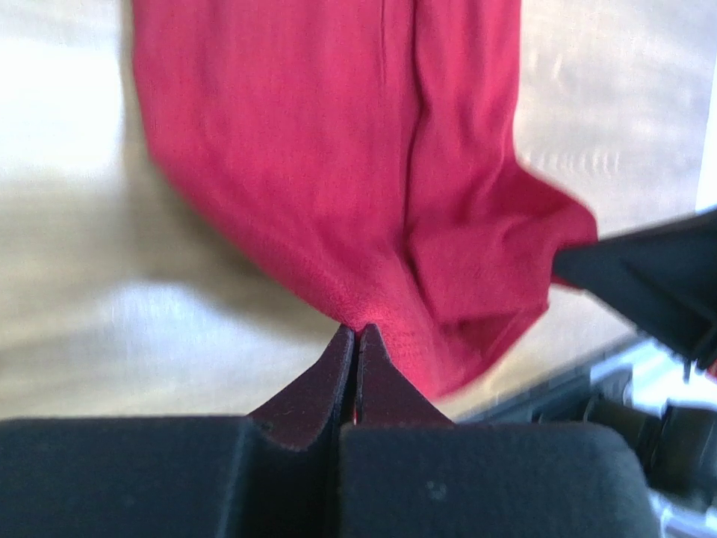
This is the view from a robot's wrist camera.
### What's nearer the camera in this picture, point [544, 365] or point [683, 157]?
Point [544, 365]

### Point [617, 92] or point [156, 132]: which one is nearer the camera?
Point [156, 132]

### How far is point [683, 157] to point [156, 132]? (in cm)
59.3 centimeters

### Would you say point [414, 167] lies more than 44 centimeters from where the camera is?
No

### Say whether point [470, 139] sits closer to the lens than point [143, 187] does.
No

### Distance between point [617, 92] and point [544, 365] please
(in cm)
25.8 centimeters

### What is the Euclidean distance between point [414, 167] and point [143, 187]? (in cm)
14.5 centimeters

